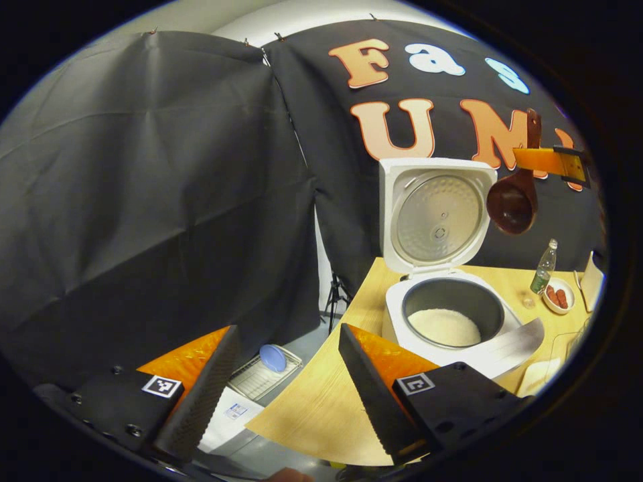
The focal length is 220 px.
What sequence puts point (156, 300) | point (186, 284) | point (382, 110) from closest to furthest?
1. point (156, 300)
2. point (186, 284)
3. point (382, 110)

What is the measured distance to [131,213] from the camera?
34.6cm

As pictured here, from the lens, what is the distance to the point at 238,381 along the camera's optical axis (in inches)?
36.21

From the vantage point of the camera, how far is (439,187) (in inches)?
12.62

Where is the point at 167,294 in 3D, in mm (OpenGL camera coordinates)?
(-395, -163, -436)

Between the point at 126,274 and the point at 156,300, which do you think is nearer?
the point at 126,274

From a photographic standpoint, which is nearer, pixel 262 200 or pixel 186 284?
pixel 186 284

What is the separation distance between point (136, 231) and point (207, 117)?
1.508 feet

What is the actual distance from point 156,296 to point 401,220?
1.950 feet

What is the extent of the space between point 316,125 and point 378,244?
728 mm

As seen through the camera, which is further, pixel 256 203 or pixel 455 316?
pixel 256 203

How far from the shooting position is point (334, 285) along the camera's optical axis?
4.218 ft

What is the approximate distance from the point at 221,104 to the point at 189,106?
0.136 metres

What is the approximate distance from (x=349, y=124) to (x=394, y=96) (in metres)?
0.267

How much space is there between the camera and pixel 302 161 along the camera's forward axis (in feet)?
3.189

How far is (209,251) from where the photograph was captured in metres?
0.557

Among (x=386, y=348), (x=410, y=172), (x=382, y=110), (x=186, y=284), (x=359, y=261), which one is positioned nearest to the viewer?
(x=386, y=348)

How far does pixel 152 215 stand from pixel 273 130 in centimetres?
65.1

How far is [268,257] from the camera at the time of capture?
812mm

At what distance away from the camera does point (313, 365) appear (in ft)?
1.283

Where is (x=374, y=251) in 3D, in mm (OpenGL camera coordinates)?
(281, -60, -1096)

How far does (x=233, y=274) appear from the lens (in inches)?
25.61

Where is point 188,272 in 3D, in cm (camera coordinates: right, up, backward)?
(-35.9, -10.0, -49.6)
